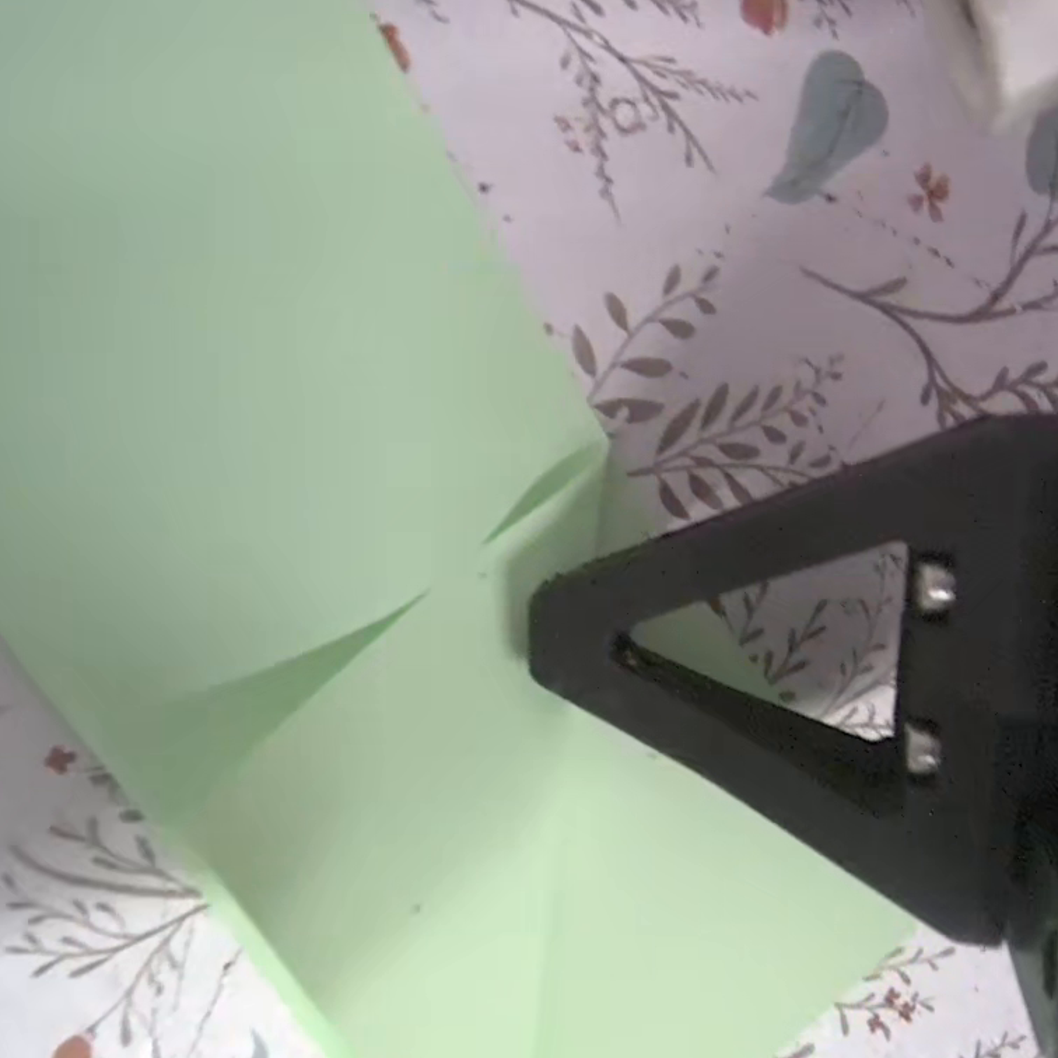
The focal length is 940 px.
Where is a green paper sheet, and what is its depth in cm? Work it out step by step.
Position in the image: (83, 214)
Edge pixels: (72, 722), (556, 355)
Size in pixels = √((556 - 72)² + (722 - 355)²) = 607 px
Real size ≈ 9.7 cm
Distance = focal length · real size / size in pixels = 940 · 9.7 / 607 = 15.0 cm
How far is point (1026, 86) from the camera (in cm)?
11.8
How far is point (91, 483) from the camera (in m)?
0.141
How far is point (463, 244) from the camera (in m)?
0.160
